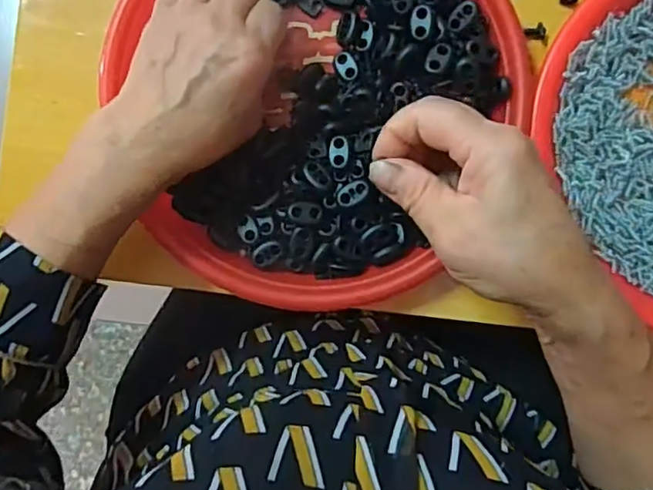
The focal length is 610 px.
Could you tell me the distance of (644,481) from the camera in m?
0.301

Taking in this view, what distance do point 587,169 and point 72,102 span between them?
314mm

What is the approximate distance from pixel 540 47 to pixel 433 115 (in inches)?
5.52

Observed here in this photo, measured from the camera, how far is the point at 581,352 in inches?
10.86

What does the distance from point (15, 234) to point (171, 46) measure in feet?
0.392

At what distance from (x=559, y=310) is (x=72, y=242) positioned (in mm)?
224

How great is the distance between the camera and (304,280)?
0.363 m

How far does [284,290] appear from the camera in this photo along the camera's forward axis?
1.182 ft

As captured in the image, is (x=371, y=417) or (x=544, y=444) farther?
(x=544, y=444)

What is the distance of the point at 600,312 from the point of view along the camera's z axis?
0.844 ft

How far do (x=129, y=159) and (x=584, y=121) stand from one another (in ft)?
0.839

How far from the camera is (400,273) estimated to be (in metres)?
0.351

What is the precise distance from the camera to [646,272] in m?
0.358

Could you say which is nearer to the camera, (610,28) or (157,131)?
(157,131)

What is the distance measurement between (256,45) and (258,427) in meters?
0.177

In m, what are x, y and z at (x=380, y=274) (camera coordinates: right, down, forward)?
(0.031, 0.017, 0.354)

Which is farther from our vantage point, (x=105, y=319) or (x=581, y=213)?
(x=105, y=319)

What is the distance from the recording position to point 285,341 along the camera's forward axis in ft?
1.347

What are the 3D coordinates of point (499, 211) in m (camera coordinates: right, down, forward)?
(0.072, -0.014, 0.250)

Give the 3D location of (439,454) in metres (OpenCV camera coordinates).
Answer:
(0.046, 0.085, 0.256)

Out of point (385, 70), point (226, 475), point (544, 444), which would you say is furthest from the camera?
point (544, 444)

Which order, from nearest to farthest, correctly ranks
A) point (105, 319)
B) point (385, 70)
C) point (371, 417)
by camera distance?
point (371, 417)
point (385, 70)
point (105, 319)

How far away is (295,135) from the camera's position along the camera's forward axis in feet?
1.145
